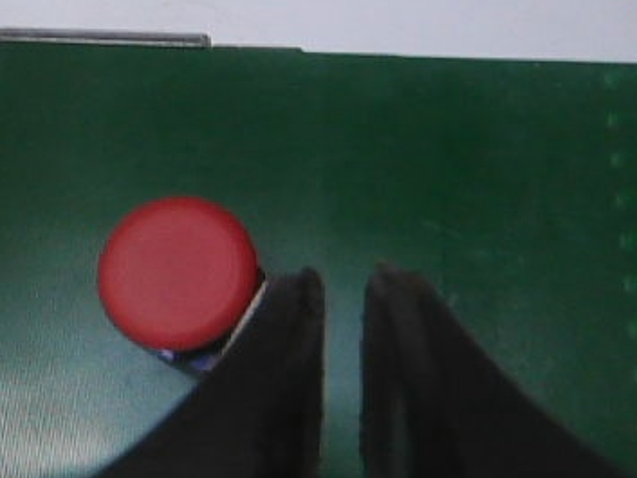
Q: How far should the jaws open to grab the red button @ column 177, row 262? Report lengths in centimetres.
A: approx. 4 centimetres
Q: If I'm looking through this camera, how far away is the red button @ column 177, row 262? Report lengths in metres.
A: approx. 0.25 metres
